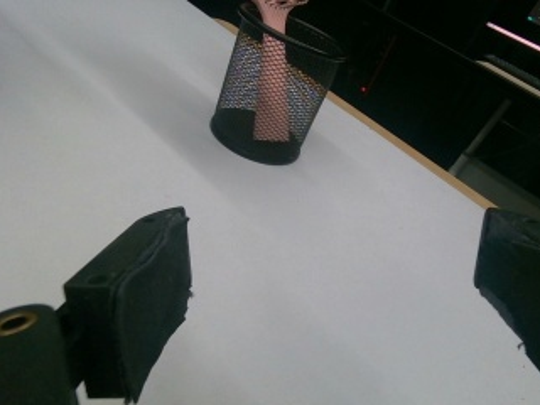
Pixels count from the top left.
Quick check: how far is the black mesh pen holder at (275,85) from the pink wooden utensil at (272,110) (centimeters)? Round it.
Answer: 2 cm
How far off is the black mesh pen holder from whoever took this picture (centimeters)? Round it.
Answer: 27 cm
